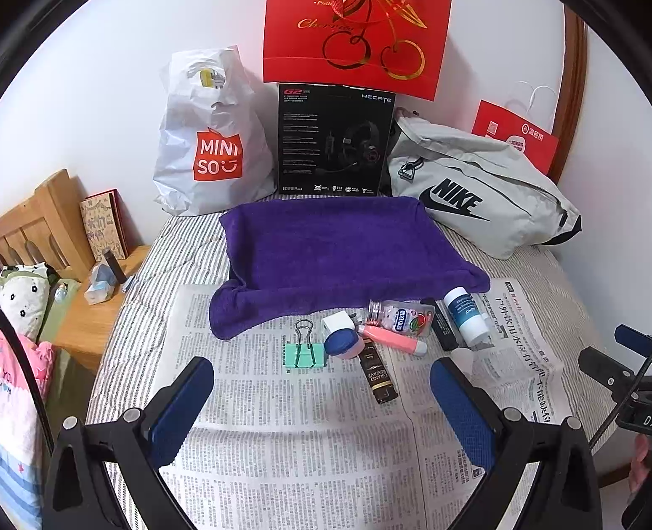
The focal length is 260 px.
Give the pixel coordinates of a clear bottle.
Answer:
(400, 317)

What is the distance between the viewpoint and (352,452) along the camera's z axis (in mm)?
185

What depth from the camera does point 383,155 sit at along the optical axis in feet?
1.57

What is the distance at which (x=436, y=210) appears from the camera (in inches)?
18.50

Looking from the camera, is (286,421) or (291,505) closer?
(291,505)

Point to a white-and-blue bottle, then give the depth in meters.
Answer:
[467,315], 0.288 meters

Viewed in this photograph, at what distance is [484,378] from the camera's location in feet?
0.82

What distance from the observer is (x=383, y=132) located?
1.454 ft

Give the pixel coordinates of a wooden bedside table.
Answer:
[95,312]

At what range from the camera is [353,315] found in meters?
0.31

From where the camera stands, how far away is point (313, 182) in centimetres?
51.4

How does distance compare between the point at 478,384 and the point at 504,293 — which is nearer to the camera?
the point at 478,384

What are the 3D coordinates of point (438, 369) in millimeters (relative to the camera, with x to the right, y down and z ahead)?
(50, 45, 99)

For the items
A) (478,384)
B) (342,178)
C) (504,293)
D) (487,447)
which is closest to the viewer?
(487,447)

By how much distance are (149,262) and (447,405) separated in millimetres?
448

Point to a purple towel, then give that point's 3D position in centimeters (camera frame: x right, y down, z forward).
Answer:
(339,250), at (2.0, -2.3, 39.9)

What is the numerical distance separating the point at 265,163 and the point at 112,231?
529mm

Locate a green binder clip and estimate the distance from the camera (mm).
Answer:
[304,354], 260 mm

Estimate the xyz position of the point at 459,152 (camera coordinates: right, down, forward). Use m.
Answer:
(0.261, -0.226, 0.425)

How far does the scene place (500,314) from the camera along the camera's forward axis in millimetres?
327

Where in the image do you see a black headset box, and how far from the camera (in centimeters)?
[333, 140], 45.2 centimeters

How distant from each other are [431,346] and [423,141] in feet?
1.17

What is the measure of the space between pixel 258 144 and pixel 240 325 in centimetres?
30.5
